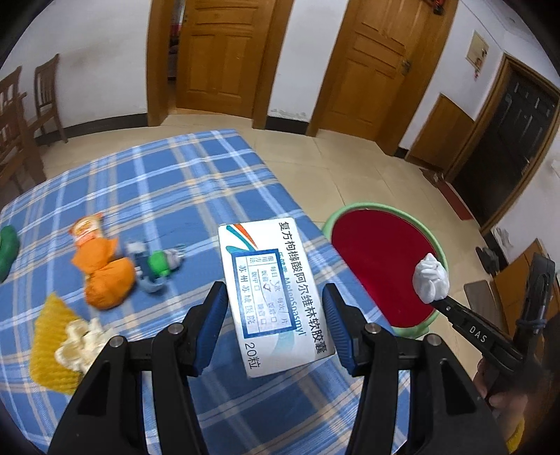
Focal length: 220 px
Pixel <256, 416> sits 12 cm from the camera.
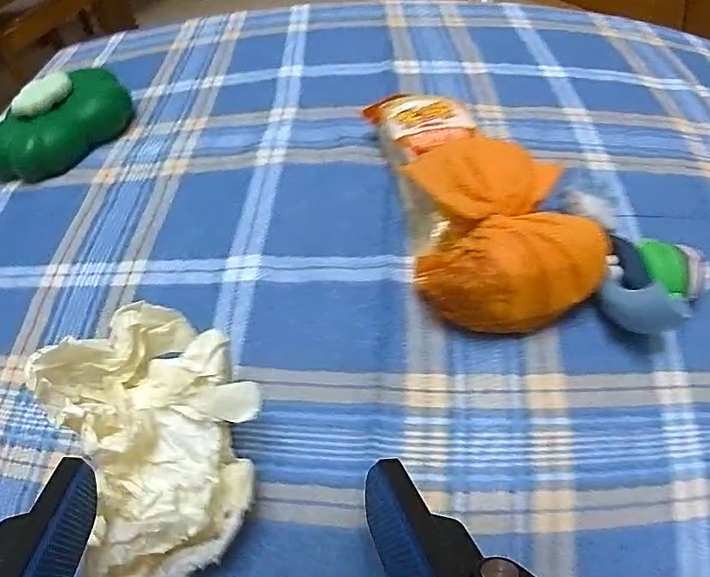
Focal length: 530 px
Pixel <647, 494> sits 13 cm from the camera.
